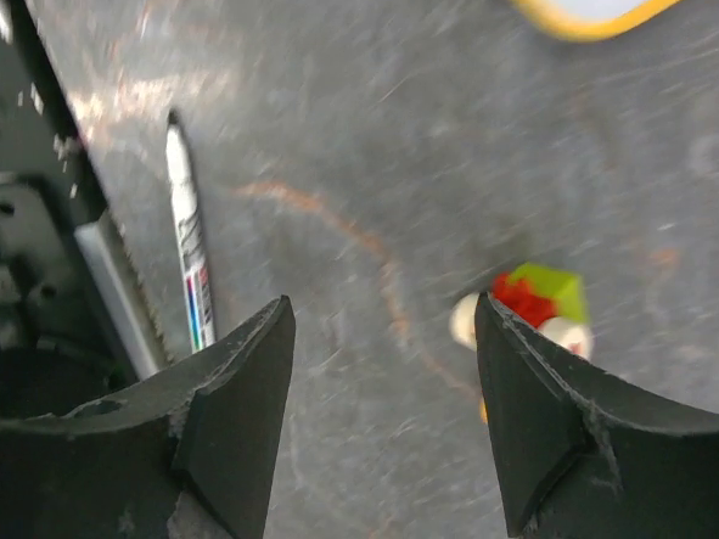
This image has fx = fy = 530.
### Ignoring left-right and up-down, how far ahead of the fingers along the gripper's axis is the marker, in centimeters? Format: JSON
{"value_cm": 8.5}

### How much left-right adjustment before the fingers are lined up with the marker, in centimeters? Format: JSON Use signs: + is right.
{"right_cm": -8.8}

